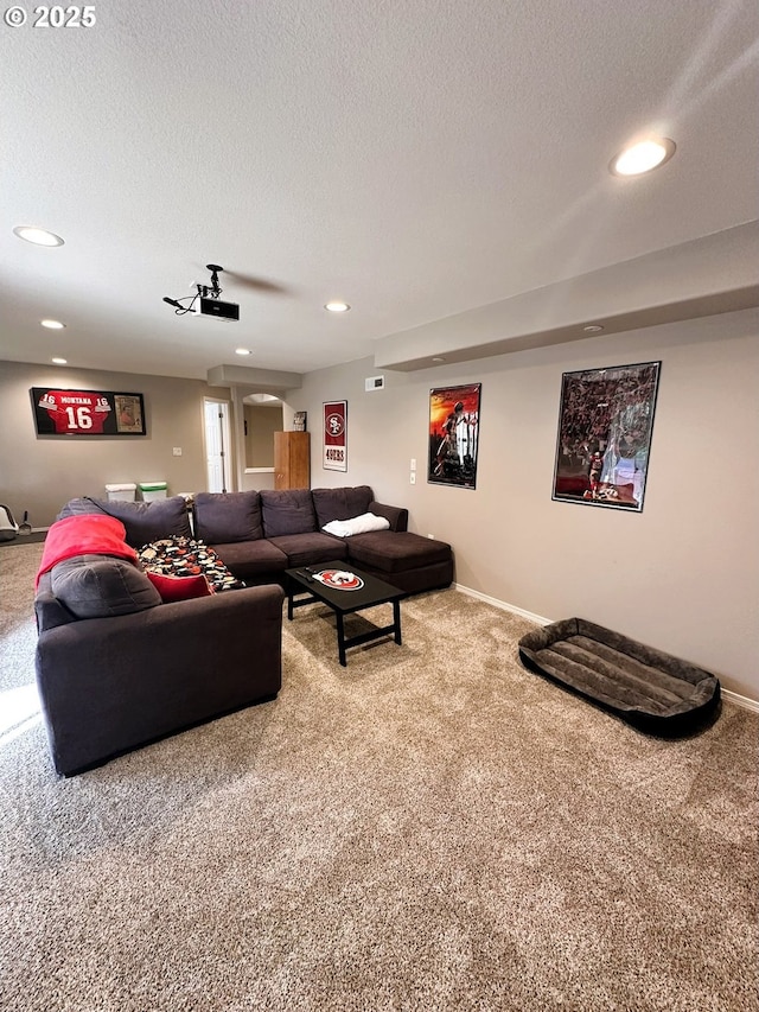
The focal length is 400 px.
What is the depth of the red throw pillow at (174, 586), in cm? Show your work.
Endpoints: (153, 586), (211, 590)
Actual size ≈ 30.2 cm
Apparent size = sqrt((211 - 153)^2 + (590 - 586)^2) = 58 px
Distance from the camera = focal length * actual size / apparent size = 400 * 30.2 / 58 = 208.3 cm
